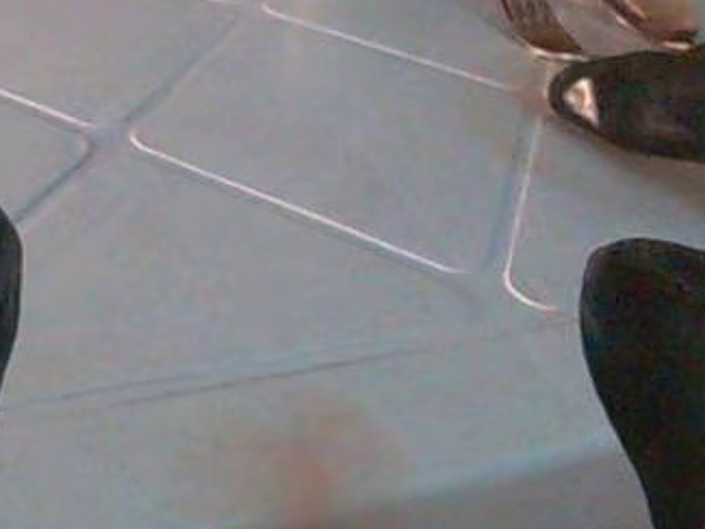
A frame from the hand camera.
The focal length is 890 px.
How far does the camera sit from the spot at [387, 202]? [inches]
8.8

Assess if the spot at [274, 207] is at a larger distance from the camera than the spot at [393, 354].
Yep.

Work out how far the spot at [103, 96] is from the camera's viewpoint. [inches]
9.8

